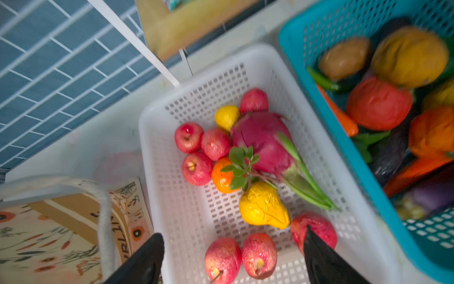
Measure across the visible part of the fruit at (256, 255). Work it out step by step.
True span ≈ 5.2 cm
Edge pixels: (242, 256), (277, 255)
Apparent span = √((277 - 242)² + (256 - 255)²) = 35 px
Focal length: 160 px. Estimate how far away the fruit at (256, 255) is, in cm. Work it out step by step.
Distance from the camera = focal length × true span / apparent span = 160 × 5.2 / 35 = 23.8 cm
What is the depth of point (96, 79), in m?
0.442
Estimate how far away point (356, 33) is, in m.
0.299
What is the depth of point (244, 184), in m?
0.283
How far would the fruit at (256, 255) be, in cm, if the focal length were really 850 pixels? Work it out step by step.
Distance from the camera = focal length × true span / apparent span = 850 × 5.2 / 35 = 126.3 cm
